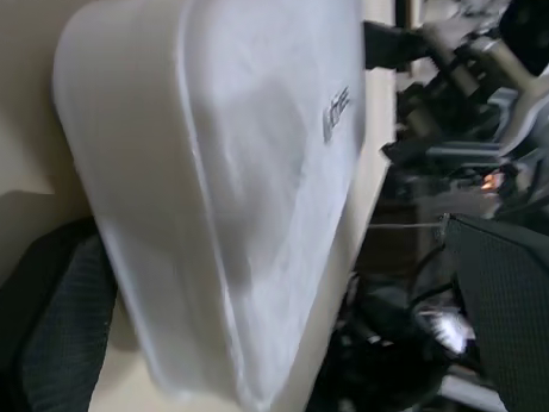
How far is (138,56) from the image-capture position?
6.5cm

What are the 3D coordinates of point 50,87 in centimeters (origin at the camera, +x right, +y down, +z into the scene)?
(-3.8, -2.0, 7.6)

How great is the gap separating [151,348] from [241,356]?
0.018 m

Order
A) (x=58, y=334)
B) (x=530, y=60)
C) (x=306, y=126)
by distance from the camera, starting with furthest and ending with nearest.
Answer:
(x=530, y=60) > (x=306, y=126) > (x=58, y=334)

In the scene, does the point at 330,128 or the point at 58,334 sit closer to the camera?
the point at 58,334

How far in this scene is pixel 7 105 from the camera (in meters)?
0.070

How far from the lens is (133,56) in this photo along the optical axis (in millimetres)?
65

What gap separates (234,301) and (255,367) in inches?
0.61

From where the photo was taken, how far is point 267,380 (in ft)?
0.294

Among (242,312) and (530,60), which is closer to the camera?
(242,312)

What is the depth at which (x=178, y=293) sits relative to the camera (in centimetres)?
8.0

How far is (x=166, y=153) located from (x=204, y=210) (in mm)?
10

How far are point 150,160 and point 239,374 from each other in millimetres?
42

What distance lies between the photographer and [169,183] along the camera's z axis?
71mm

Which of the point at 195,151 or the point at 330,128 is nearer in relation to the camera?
the point at 195,151

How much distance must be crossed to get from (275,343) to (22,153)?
58 mm

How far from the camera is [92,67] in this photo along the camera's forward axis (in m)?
0.068

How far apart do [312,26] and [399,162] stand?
0.123 m

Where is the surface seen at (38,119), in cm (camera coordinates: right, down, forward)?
(-3.9, -1.4, 7.5)

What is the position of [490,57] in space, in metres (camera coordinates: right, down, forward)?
(0.109, -0.075, 0.239)

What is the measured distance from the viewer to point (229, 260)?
76 mm

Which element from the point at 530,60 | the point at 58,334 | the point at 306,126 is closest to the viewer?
the point at 58,334

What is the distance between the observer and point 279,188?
96 mm
